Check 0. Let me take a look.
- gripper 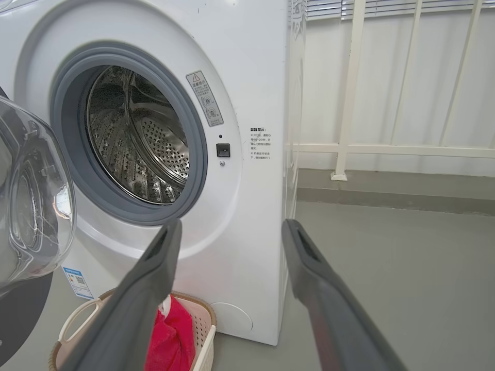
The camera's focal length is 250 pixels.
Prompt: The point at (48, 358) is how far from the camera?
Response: around 20.3in

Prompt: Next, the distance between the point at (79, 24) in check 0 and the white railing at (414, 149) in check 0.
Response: around 50.6in

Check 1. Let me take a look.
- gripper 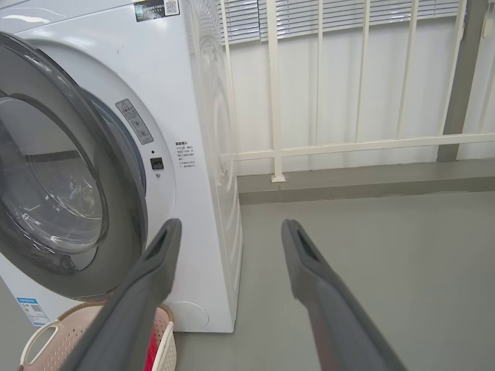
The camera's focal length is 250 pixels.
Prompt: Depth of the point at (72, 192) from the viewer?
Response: around 20.3in

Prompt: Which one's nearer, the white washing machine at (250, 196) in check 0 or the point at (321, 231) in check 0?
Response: the white washing machine at (250, 196) in check 0

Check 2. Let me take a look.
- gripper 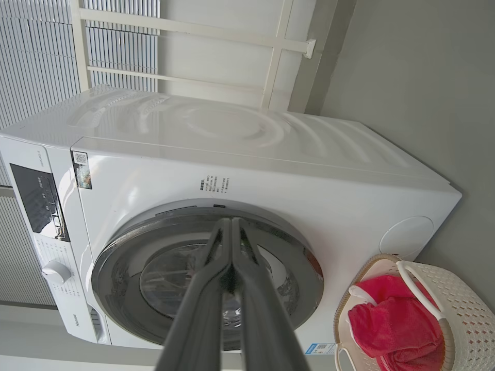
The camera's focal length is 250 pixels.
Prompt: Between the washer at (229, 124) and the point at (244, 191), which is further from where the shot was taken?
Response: the washer at (229, 124)

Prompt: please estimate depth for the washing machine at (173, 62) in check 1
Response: around 15.3in

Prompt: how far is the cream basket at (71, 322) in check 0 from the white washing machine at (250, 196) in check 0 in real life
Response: around 17.9in

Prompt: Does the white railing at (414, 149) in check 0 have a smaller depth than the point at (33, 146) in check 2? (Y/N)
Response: N

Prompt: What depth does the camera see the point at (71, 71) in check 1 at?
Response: around 16.0in

